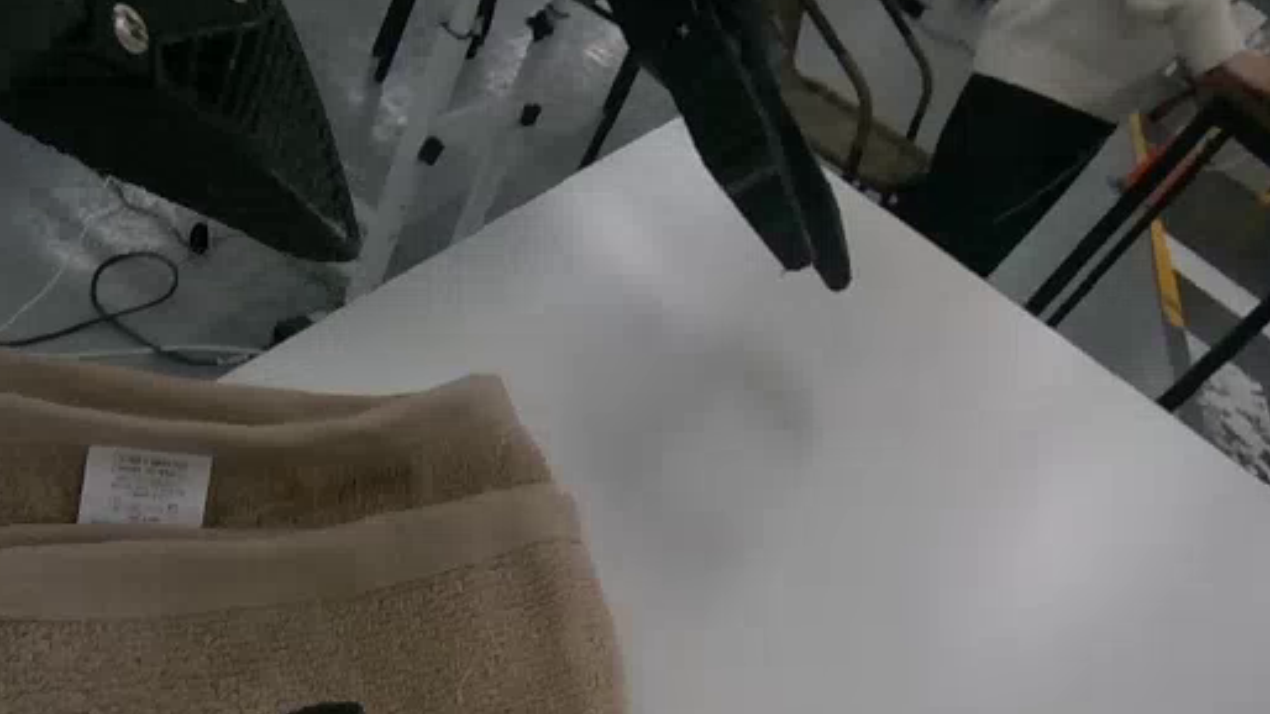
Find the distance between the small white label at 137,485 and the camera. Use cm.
Around 26.1 cm

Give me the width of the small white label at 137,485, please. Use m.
Around 0.020 m

